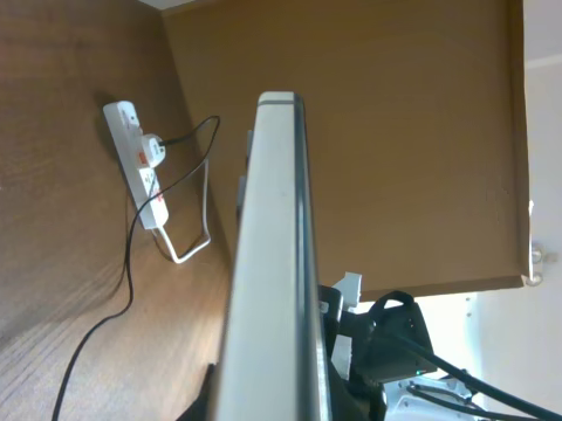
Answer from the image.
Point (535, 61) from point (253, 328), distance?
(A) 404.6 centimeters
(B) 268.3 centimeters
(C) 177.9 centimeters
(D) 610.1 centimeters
(B) 268.3 centimeters
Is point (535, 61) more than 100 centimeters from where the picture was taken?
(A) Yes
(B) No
(A) Yes
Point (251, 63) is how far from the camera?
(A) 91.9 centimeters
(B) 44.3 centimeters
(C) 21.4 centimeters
(A) 91.9 centimeters
